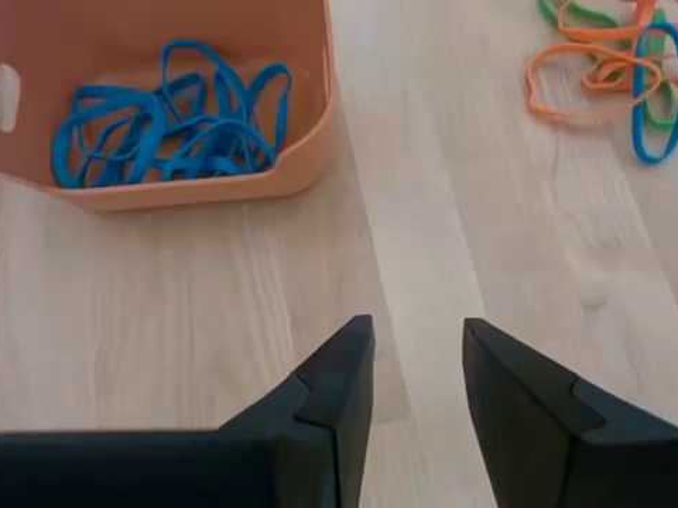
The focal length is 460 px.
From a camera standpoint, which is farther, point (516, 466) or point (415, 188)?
point (415, 188)

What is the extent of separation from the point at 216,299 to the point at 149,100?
10.6 centimetres

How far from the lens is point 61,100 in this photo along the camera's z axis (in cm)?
25.2

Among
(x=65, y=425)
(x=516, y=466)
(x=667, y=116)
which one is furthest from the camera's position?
(x=667, y=116)

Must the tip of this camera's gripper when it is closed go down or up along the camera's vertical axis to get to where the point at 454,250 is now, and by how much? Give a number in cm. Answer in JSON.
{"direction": "up", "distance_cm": 2.1}

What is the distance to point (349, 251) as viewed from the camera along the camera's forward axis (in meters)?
0.231

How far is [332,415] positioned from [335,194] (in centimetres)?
18.8

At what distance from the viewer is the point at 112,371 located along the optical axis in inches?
8.70

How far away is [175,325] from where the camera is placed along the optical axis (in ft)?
0.740

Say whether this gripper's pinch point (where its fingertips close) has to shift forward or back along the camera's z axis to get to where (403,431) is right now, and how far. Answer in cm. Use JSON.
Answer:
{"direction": "forward", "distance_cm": 9.5}

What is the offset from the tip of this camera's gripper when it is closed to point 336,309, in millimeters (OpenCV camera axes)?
(-21, 8, 114)

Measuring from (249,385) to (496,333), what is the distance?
150 millimetres

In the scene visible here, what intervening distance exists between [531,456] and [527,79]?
0.239 m

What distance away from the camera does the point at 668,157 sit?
0.234m

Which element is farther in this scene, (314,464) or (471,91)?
(471,91)

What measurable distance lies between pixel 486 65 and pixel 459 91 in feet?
0.080

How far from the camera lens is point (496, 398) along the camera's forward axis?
0.083 metres

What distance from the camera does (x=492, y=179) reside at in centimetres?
23.7

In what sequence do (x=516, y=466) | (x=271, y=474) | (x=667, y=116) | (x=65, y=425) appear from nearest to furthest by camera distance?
(x=271, y=474), (x=516, y=466), (x=65, y=425), (x=667, y=116)

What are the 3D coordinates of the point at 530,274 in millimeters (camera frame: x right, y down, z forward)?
(95, 10, 220)

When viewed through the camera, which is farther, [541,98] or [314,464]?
[541,98]

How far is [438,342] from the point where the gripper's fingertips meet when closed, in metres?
0.112

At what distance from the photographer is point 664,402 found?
0.645 ft

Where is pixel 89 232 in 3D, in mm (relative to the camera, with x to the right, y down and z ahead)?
(-127, -11, 244)

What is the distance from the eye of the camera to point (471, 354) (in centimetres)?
9.9

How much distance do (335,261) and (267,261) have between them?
0.034 metres

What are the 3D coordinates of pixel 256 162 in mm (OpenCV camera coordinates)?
(-41, -46, 235)
